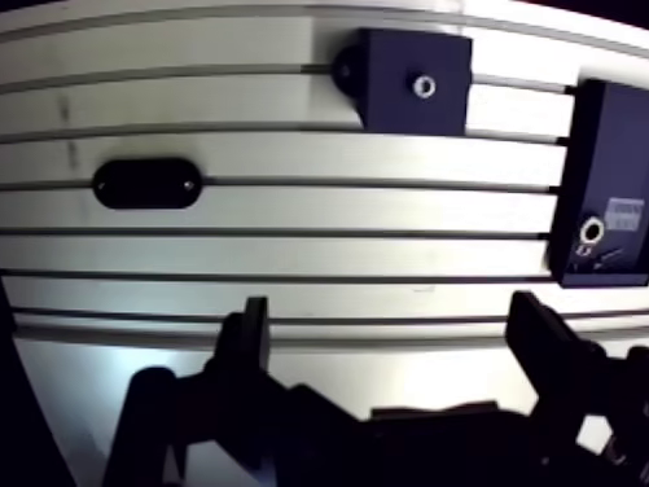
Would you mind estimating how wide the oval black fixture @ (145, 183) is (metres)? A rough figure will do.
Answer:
0.05 m.
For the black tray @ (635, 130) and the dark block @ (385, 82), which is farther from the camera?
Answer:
The black tray.
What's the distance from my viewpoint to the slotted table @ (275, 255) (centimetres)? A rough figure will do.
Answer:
47 cm.
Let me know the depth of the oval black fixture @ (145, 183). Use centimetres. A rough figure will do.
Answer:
42 cm.
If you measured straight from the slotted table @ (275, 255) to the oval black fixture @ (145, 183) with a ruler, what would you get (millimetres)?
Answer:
139 mm.
